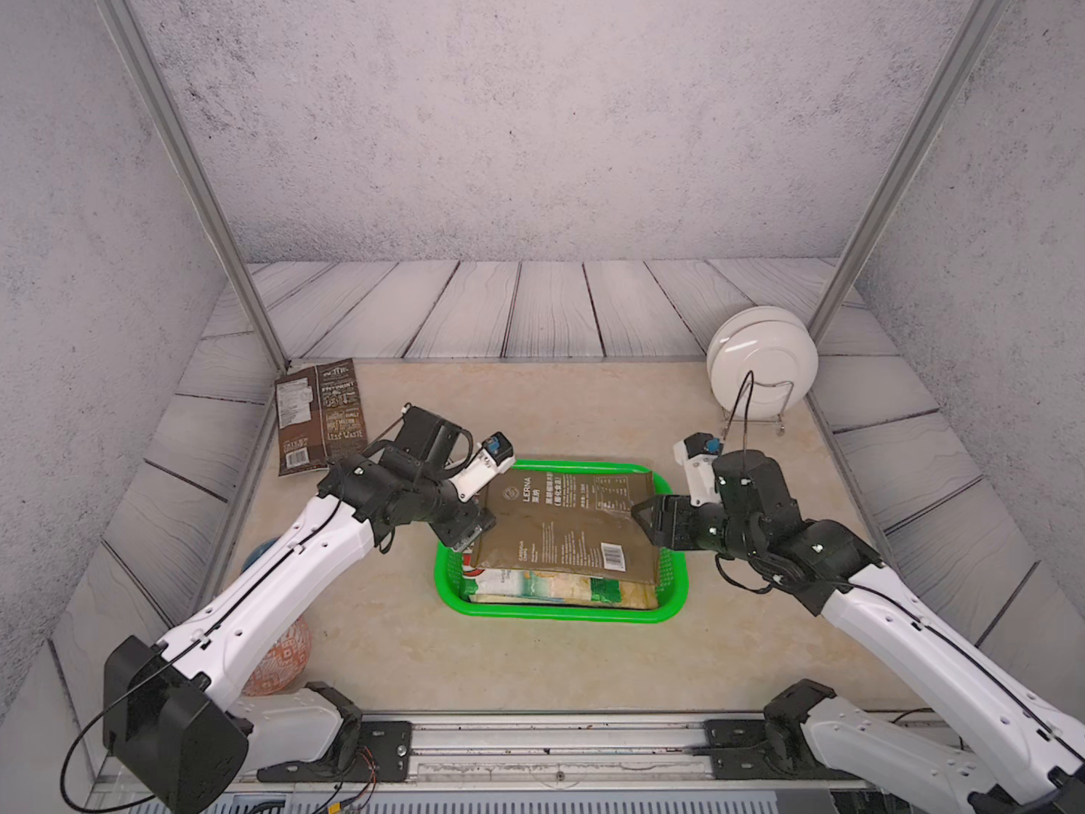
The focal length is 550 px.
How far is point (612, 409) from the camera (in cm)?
116.1
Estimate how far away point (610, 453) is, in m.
1.09
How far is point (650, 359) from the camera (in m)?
1.26
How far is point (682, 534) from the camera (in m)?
0.68
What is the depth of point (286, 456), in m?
1.04
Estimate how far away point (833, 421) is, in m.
1.17
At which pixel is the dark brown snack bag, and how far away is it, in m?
(324, 394), 1.155 m
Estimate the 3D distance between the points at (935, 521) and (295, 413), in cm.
116.6
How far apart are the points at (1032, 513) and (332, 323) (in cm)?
121.8
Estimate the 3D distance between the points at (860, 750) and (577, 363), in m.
0.84
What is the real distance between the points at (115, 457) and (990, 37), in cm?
134.8
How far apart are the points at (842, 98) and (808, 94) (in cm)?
5.5
